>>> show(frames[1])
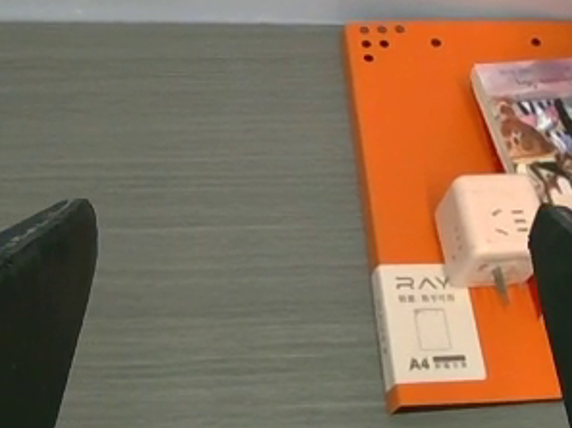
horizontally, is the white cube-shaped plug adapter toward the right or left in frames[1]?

right

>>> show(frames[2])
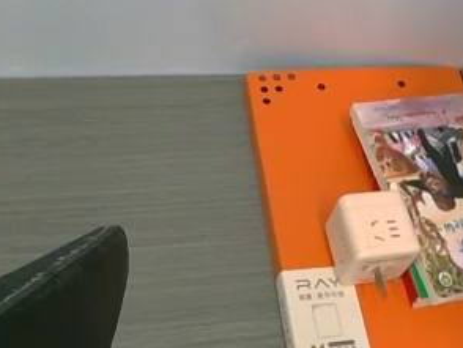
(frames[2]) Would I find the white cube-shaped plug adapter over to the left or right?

right

